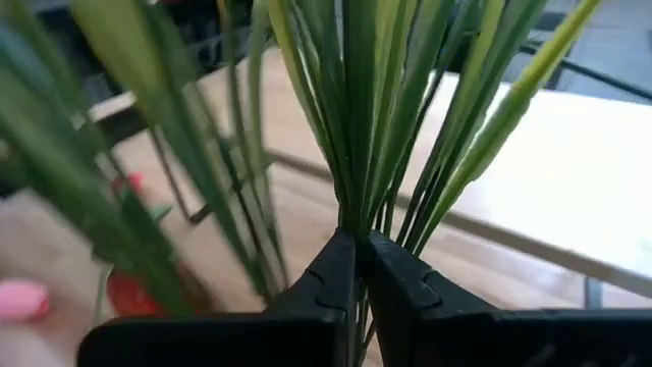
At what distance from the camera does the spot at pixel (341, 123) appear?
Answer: About 10.2 centimeters
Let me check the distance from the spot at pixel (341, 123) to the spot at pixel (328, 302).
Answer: About 5.8 centimeters
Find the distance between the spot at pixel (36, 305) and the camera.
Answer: About 29.0 centimeters
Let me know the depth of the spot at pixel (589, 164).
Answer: About 20.8 centimeters
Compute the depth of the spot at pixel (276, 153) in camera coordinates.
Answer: About 23.3 centimeters
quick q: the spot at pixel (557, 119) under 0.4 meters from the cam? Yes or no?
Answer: Yes
